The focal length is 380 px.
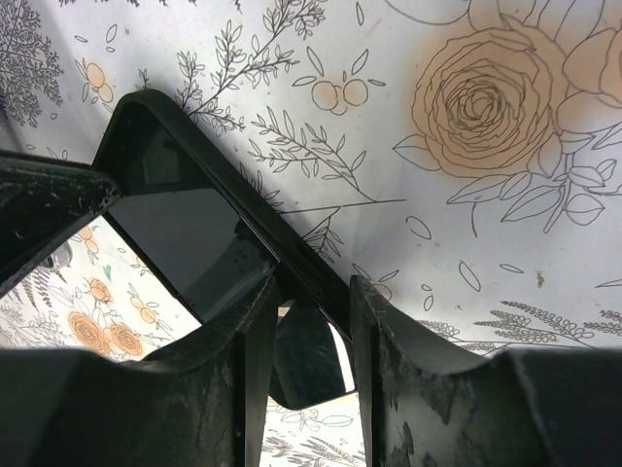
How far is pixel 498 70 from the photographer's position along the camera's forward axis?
10.2 cm

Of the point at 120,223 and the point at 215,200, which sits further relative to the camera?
the point at 120,223

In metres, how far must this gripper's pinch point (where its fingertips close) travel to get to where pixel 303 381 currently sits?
0.06

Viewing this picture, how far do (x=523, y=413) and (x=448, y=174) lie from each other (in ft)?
0.32

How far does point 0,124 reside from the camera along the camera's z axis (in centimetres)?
19.4

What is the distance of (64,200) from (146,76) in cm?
5.9

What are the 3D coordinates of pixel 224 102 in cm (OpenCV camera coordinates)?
(-3.4, -5.0, 14.1)

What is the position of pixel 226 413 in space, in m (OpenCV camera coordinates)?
(-0.016, 0.032, 0.069)

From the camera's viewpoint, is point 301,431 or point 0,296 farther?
point 301,431

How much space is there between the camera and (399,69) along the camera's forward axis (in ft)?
0.37

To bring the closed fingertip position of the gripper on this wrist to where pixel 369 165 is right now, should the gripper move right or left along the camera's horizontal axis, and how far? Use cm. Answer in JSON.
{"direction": "right", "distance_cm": 2.0}

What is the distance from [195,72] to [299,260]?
0.08 metres

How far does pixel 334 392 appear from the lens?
178 millimetres

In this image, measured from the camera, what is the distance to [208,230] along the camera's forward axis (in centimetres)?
16.3

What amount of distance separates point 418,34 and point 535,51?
0.03 m

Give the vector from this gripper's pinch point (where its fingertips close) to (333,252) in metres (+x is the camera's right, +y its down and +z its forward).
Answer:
(0.009, -0.013, 0.003)

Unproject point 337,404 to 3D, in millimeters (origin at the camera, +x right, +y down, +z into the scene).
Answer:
(12, 85, 195)

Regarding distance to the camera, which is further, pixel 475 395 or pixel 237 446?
pixel 237 446

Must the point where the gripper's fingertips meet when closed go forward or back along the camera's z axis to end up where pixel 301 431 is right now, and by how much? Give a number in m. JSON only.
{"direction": "forward", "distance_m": 0.071}

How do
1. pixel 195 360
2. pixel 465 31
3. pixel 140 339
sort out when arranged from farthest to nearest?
1. pixel 140 339
2. pixel 465 31
3. pixel 195 360

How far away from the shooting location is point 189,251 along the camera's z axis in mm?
175

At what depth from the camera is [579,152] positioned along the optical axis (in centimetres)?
10.3

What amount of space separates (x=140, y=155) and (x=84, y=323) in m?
0.17

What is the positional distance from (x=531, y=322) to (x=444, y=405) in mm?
101

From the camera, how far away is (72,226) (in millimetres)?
154

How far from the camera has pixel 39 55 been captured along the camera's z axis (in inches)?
6.62

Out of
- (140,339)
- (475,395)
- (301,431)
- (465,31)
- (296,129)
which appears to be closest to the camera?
(475,395)
